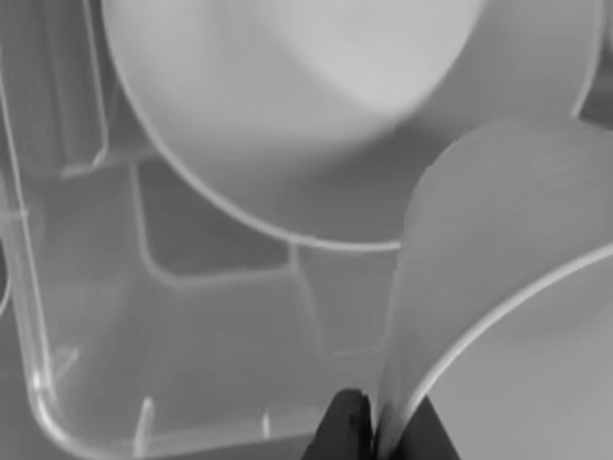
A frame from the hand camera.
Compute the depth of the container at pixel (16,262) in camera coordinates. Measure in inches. 9.2 inches
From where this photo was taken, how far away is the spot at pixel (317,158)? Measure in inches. 13.2 inches
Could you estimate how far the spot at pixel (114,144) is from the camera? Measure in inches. 13.9 inches
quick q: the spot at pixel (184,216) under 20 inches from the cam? yep
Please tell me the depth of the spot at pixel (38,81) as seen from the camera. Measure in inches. 10.7 inches
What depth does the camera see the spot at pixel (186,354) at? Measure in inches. 15.2 inches
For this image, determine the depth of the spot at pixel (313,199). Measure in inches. 12.6 inches
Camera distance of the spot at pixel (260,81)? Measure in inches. 12.9 inches
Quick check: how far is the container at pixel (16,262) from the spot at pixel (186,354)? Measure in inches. 6.5 inches
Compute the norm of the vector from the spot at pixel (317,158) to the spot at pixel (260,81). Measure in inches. 1.7 inches
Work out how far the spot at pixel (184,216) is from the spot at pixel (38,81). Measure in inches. 4.4 inches
